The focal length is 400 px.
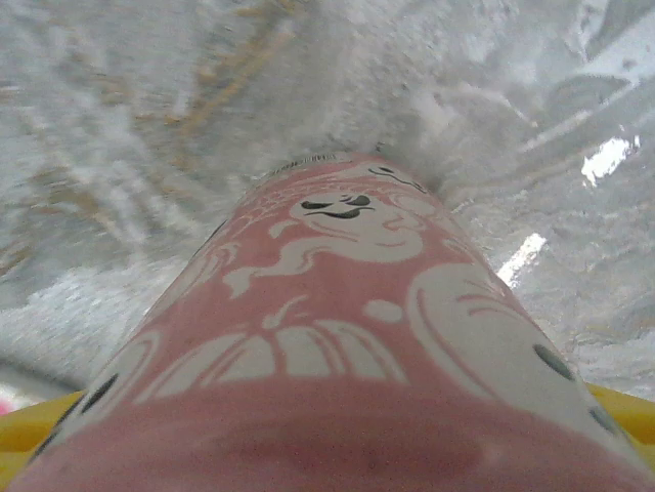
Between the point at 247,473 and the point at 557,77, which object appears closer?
the point at 247,473

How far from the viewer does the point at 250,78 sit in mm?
144

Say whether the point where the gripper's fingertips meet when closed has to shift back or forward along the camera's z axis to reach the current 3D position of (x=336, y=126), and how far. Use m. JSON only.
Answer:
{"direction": "forward", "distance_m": 0.053}

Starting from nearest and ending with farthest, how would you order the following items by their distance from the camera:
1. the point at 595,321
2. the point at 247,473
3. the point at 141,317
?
the point at 247,473
the point at 595,321
the point at 141,317

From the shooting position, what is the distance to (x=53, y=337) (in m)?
0.194

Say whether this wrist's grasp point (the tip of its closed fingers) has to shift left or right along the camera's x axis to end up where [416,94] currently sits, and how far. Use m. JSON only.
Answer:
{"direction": "right", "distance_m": 0.029}

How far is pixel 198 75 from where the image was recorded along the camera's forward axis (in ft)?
0.477

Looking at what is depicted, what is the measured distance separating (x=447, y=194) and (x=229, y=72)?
91mm

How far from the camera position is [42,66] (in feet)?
0.495

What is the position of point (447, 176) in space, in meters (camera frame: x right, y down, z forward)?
(0.044, -0.026, 0.147)

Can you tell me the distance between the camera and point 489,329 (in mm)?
62

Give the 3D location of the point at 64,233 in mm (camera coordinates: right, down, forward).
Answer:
(-116, -6, 174)

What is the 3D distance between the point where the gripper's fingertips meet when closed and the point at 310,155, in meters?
0.091

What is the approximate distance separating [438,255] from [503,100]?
87 mm

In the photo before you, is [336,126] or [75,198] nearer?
[336,126]

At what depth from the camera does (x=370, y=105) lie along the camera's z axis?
0.142 m

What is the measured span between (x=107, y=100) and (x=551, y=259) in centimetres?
18.1

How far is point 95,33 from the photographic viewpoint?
14.5cm

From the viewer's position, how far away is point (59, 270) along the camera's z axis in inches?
7.11

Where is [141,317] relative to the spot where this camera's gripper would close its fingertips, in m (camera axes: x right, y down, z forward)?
(-0.088, -0.003, 0.091)

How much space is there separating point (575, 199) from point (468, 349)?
11.7 centimetres

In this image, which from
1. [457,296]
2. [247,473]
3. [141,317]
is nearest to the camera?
[247,473]

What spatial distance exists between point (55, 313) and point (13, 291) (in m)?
0.022

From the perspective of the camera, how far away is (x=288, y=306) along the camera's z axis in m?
0.061

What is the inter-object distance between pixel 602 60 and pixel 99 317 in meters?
0.226

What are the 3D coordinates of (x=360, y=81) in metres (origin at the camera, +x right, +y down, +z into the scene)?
(0.011, -0.058, 0.140)
